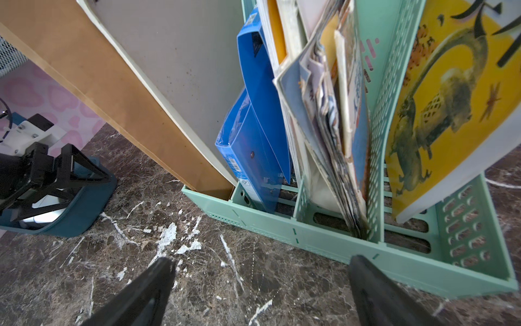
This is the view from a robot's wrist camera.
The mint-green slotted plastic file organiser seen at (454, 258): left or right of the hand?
right

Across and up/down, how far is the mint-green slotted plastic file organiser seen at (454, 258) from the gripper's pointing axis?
20.6 cm to the right; 8.1 cm down

